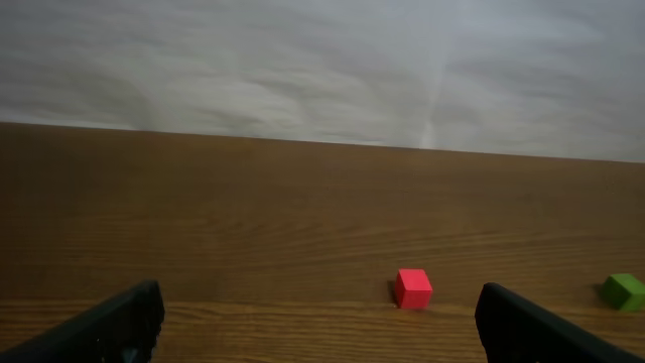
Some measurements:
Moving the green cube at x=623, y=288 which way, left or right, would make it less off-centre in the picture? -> left
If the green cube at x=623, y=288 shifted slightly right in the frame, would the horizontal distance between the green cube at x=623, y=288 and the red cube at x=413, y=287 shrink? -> no
